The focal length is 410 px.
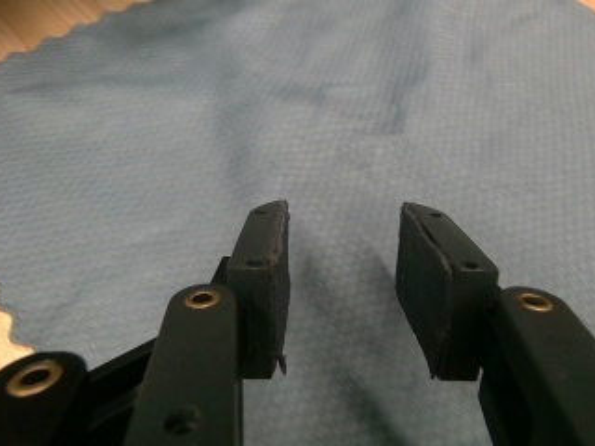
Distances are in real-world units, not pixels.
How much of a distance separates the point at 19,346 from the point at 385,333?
98 mm

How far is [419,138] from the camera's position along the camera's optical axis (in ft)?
0.458

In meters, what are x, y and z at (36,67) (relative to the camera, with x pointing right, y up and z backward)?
(-0.107, 0.064, -0.168)

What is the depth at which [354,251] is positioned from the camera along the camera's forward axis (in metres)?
0.119

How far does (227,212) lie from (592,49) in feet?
0.530

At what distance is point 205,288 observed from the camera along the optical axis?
7.0 cm

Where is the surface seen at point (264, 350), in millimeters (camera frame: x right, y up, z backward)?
(-6, -22, -71)

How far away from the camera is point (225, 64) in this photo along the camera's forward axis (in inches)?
6.47

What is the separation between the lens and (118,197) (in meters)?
0.133

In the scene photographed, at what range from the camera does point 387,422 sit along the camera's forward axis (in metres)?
0.096

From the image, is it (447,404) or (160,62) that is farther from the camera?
(160,62)

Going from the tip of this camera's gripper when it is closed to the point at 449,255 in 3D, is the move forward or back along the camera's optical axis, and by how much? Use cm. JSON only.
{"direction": "back", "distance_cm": 4.0}

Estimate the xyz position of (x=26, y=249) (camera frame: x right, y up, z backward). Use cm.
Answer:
(-8.2, -0.8, -12.5)

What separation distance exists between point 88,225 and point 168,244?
0.090ft

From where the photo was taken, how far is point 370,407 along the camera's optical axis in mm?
98

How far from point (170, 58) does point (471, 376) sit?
15.9 centimetres

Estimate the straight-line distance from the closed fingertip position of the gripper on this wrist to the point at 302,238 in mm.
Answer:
15

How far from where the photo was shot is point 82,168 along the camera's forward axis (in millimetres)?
140

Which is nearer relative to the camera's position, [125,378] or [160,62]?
[125,378]

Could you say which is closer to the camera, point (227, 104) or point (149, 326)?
point (149, 326)

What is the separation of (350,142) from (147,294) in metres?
0.081

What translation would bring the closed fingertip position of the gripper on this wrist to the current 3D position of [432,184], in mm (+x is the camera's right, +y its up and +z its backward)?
(31, 19, -18)

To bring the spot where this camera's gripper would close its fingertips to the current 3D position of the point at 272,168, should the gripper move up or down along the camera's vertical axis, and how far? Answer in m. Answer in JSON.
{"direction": "up", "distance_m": 0.025}

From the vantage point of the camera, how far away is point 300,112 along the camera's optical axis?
144 millimetres

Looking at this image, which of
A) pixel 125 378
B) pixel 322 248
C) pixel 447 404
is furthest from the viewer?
pixel 322 248

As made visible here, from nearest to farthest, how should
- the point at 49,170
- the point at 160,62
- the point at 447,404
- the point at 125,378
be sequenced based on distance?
the point at 125,378, the point at 447,404, the point at 49,170, the point at 160,62

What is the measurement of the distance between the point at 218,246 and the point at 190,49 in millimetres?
96
